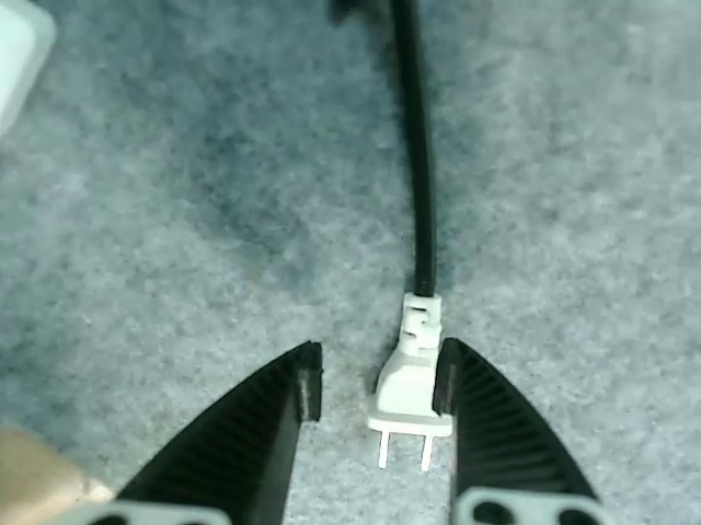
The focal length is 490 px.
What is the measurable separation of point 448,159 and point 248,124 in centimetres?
4.8

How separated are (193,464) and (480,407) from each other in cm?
5.5

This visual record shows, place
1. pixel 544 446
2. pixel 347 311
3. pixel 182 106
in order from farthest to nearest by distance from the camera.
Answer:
1. pixel 347 311
2. pixel 182 106
3. pixel 544 446

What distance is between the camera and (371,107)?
11.4 centimetres

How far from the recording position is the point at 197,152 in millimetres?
115

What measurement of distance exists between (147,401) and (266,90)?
0.09m

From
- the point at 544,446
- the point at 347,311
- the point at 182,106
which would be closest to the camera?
the point at 544,446

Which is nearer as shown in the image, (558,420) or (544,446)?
(544,446)

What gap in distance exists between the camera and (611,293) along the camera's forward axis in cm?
13.6

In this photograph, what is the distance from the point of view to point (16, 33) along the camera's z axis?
0.09 metres

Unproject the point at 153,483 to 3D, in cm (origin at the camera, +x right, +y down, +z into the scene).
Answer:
(-3.3, 3.5, 7.9)

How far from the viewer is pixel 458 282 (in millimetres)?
132

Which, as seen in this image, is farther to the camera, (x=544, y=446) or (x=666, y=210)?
(x=666, y=210)

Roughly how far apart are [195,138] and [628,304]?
0.398 feet

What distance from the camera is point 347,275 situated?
12.9 centimetres

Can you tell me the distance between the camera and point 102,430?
142 millimetres

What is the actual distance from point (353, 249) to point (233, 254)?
30 mm

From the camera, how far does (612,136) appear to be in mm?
119

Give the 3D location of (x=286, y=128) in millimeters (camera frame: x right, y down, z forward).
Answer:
(-18, -31, 114)

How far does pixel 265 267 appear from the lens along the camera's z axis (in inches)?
5.00

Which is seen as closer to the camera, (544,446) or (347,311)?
(544,446)

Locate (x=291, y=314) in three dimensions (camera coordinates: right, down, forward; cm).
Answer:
(-1.9, 1.4, 13.3)

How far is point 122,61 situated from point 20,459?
11.9cm
